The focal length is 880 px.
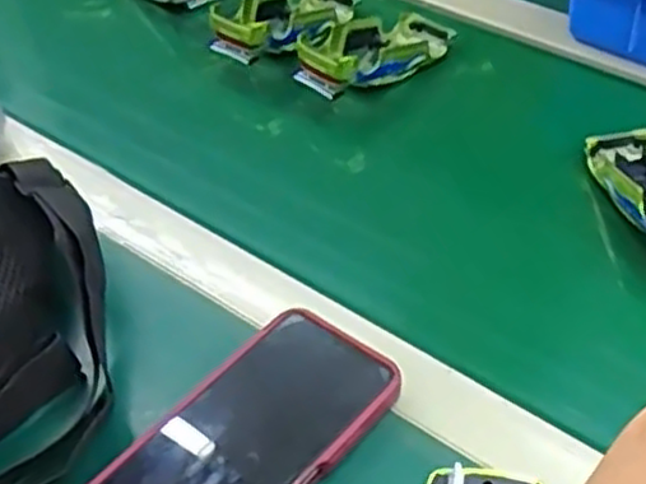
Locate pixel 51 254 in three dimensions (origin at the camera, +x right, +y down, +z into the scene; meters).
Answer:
(-0.152, 0.007, 0.508)

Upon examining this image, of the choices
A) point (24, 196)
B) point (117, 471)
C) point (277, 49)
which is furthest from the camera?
point (277, 49)

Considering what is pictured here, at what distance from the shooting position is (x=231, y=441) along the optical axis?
1.388 ft

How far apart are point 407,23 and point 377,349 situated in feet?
1.100

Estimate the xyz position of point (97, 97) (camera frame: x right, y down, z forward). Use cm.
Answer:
(-18.2, -11.7, 73.2)

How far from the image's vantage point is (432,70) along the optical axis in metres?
0.667

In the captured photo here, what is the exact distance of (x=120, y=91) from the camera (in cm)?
73.8

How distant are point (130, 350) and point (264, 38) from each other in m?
0.265

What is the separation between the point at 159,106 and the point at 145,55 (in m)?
0.064

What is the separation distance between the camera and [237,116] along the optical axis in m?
0.701

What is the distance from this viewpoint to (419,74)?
0.663 metres

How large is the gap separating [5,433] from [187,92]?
351mm

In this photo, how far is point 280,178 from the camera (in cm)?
70.3

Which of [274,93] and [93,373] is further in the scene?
[274,93]

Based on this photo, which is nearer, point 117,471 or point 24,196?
point 117,471

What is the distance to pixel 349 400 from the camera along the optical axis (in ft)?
1.406

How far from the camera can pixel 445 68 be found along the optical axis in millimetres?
667

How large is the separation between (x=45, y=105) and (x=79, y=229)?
10.05 inches

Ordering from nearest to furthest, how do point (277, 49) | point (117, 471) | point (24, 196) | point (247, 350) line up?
point (117, 471) < point (247, 350) < point (24, 196) < point (277, 49)

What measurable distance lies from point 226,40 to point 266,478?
1.186 ft

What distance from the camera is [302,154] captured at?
697mm

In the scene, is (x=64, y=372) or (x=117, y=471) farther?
(x=64, y=372)

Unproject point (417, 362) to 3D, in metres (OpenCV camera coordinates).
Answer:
(0.050, 0.063, 0.456)
